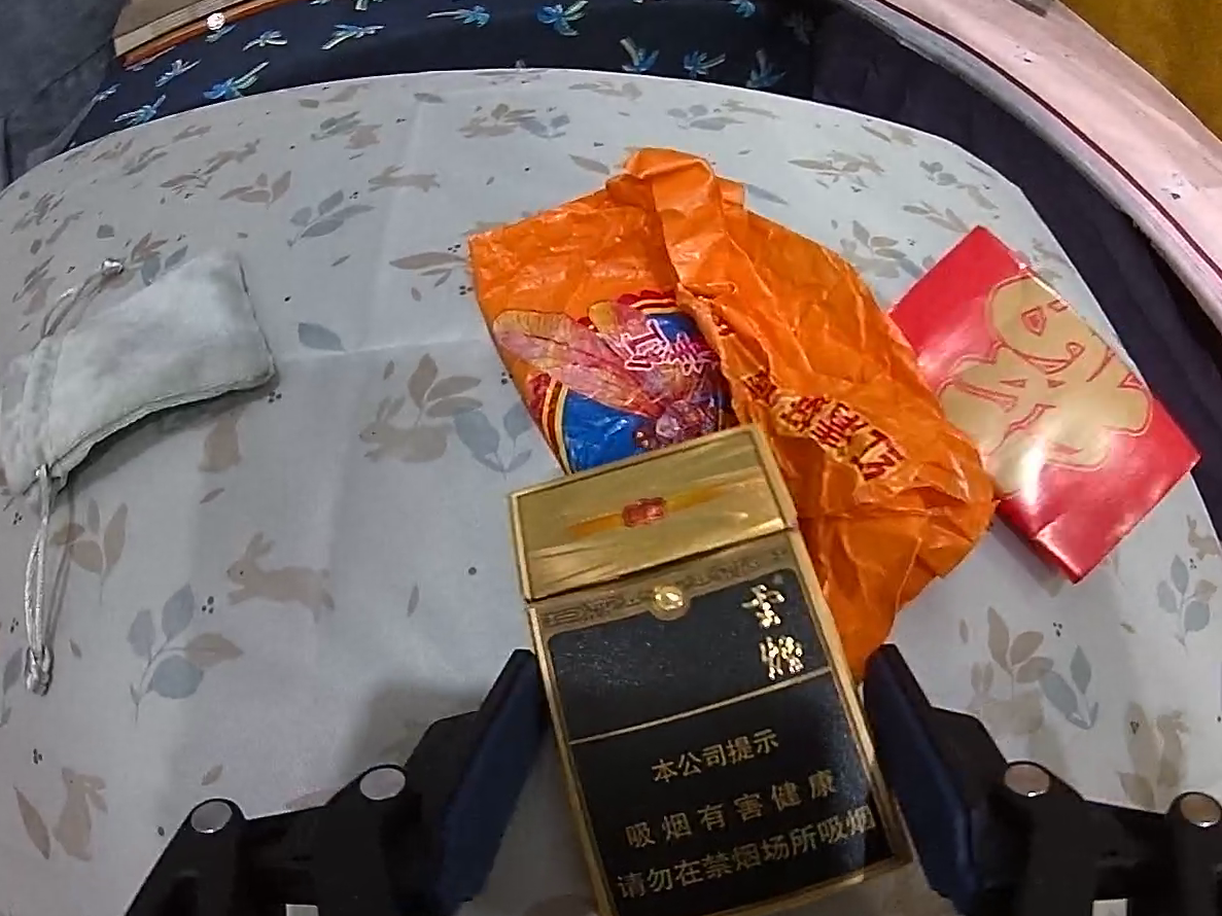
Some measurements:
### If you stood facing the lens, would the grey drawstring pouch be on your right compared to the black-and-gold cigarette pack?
Yes

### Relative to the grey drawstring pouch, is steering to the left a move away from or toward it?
Toward

